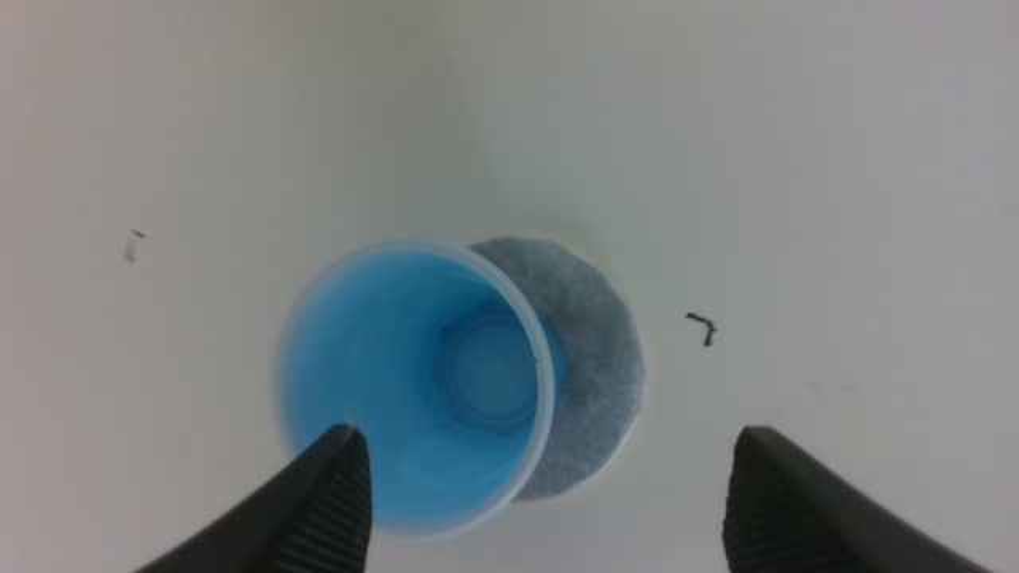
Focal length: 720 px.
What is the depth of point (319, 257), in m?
0.280
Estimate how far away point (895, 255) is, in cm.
23.0
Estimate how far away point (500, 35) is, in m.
0.269
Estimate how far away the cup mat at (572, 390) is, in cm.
25.4
